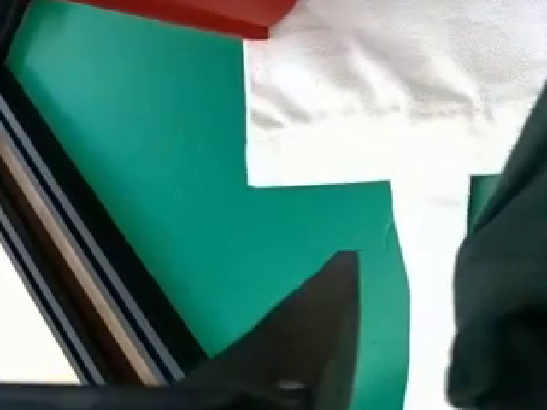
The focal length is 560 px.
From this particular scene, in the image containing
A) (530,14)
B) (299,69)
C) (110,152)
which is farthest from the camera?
(110,152)

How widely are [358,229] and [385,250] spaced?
0.015 meters

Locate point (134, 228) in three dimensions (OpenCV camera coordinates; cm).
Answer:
(-7.7, 1.3, 32.6)

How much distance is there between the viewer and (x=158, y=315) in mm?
303

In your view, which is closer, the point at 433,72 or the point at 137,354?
the point at 433,72

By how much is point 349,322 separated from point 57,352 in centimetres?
34.0

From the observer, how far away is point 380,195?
0.228 m

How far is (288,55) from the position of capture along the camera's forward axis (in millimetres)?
250

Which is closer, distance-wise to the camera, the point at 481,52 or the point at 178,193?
the point at 481,52

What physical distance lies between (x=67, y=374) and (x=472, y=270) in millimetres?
338

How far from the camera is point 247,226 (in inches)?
10.81

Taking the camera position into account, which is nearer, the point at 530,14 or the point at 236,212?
the point at 530,14

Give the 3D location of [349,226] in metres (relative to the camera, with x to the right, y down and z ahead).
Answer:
(0.033, 0.009, 0.238)

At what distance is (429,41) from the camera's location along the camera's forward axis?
20.8 centimetres

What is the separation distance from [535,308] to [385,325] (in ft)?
0.520

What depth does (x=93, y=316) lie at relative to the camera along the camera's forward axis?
1.128 ft

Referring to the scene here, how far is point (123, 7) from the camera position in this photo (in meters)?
0.193

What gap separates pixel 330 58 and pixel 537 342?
188 millimetres

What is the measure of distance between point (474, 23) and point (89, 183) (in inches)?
9.63

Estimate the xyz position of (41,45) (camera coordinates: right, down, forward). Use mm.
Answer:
(-147, -103, 370)

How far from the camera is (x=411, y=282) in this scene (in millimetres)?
218

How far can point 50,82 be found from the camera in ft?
1.205

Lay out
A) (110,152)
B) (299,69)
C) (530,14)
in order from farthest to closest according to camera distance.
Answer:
(110,152) > (299,69) > (530,14)
